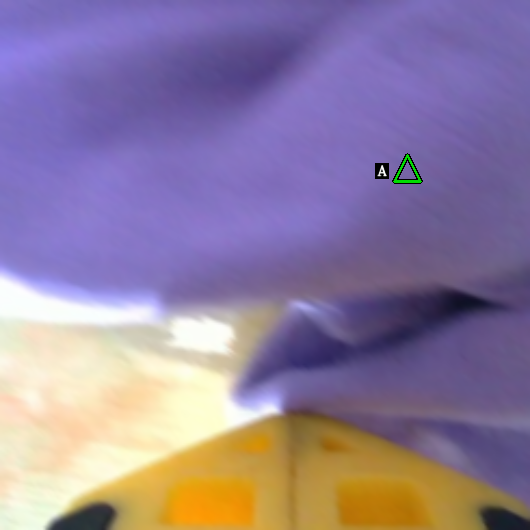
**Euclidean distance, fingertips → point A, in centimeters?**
4.4

